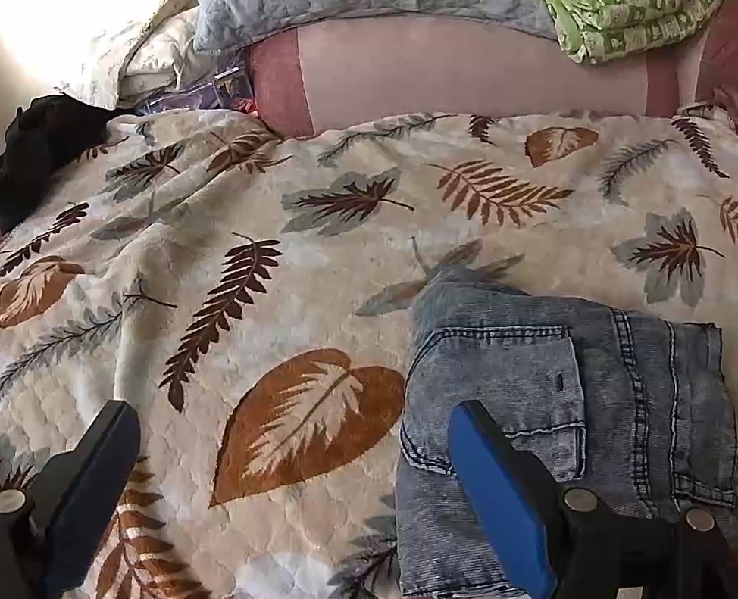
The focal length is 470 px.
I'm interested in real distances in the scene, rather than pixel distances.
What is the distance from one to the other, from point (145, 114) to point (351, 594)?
2.602ft

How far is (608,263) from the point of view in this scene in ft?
1.409

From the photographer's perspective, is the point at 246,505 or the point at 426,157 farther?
the point at 426,157

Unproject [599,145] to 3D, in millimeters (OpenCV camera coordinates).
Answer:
(348, -217, 600)

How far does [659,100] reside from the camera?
0.691m

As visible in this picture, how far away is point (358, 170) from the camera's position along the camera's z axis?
0.598 metres

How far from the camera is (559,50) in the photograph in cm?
64.6

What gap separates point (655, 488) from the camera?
0.721 ft

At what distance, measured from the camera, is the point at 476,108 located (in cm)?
71.2

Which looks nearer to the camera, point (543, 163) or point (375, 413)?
point (375, 413)

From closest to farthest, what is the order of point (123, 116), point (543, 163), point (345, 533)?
1. point (345, 533)
2. point (543, 163)
3. point (123, 116)

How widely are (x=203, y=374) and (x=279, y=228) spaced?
0.691ft

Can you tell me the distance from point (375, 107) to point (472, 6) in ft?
0.786

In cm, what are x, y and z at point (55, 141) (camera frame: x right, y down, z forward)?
(-54.4, -28.1, 65.1)

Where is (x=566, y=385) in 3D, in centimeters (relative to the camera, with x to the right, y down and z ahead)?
(12.1, 5.2, 26.3)

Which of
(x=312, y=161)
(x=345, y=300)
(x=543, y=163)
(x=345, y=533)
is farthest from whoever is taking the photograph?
(x=312, y=161)

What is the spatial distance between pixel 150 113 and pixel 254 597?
76.6cm

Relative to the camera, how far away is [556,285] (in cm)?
41.7

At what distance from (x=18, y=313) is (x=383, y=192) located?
1.514ft

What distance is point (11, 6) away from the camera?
73.2 centimetres

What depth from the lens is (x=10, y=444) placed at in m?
0.299

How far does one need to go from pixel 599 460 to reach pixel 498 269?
9.44 inches

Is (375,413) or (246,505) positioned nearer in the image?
(246,505)
